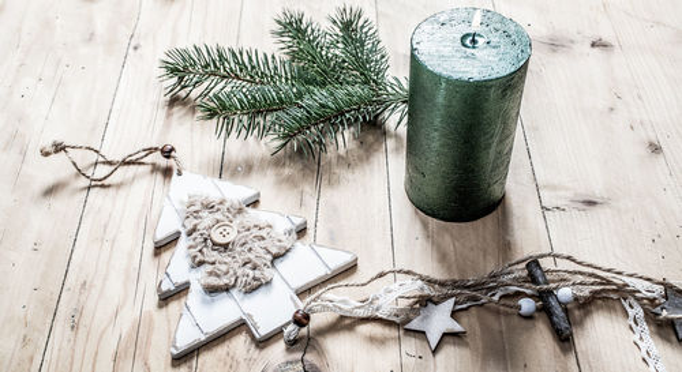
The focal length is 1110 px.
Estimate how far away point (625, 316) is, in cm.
70.9
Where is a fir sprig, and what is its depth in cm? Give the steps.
Location: (292, 83)
Edge pixels: (167, 89), (401, 81)
Span in the image = √((401 - 167)² + (89 - 81)²) = 234 px
True span ≈ 17.0 cm
Distance = focal length · true span / span in the image = 1110 · 17.0 / 234 = 80.6 cm
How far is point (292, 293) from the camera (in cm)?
71.4
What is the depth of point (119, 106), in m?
0.843
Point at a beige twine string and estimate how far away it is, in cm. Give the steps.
Location: (107, 161)
Edge pixels: (41, 154), (179, 161)
Span in the image = √((179 - 41)² + (161 - 154)²) = 138 px
True span ≈ 9.8 cm
Distance = focal length · true span / span in the image = 1110 · 9.8 / 138 = 78.8 cm
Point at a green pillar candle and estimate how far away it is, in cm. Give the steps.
Location: (463, 112)
Edge pixels: (449, 218), (473, 8)
Span in the image = √((473 - 449)² + (218 - 8)²) = 211 px
True span ≈ 13.3 cm
Distance = focal length · true span / span in the image = 1110 · 13.3 / 211 = 70.0 cm
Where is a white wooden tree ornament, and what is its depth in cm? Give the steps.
Location: (235, 301)
Edge pixels: (154, 244), (353, 265)
Span in the image = √((353 - 154)² + (265 - 244)²) = 200 px
True span ≈ 12.9 cm
Distance = focal length · true span / span in the image = 1110 · 12.9 / 200 = 71.6 cm
